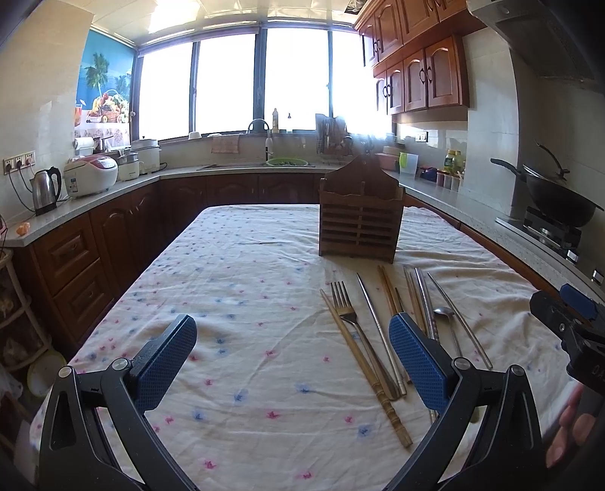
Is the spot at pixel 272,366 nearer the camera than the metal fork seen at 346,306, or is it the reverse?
spot at pixel 272,366
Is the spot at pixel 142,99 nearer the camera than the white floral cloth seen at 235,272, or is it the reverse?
white floral cloth seen at 235,272
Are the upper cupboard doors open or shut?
Shut
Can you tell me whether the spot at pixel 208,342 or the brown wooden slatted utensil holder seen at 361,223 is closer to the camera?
spot at pixel 208,342
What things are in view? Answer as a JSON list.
["fork", "spoon", "chopsticks", "wooden utensil holder", "floral cloth", "kettle", "rice cooker", "wok", "stove", "faucet", "cupboards", "windows"]
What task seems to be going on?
Sorting utensils into a holder
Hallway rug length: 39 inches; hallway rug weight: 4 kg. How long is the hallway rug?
The hallway rug is 39 inches long.
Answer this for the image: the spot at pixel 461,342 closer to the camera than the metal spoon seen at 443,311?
yep
